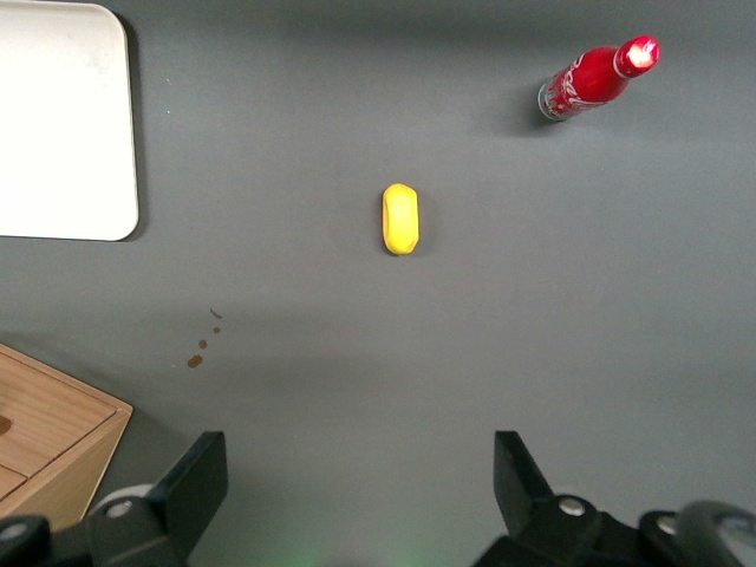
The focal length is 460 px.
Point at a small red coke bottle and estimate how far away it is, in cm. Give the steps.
Position in the image: (603, 71)
Endpoints: (586, 53), (612, 100)
Span in the image = √((612 − 586)² + (100 − 53)²) = 54 px
Real span ≈ 5.0 cm
Distance from the camera = focal length × real span ÷ span in the image = 460 × 5.0 ÷ 54 = 42.6 cm
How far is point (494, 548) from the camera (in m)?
0.076
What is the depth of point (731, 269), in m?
0.574
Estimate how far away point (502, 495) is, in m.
0.124
